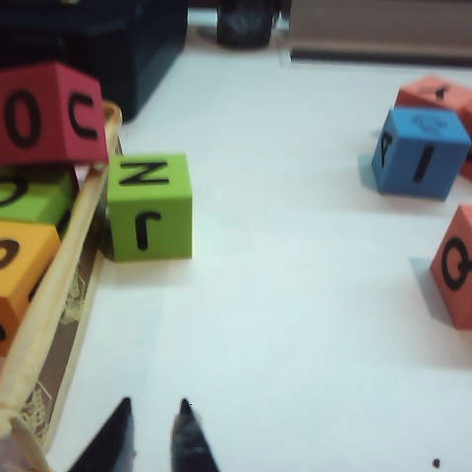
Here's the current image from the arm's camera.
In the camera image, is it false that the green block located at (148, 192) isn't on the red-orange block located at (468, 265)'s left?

yes

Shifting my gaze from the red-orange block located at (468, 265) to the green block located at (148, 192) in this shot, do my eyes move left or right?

left

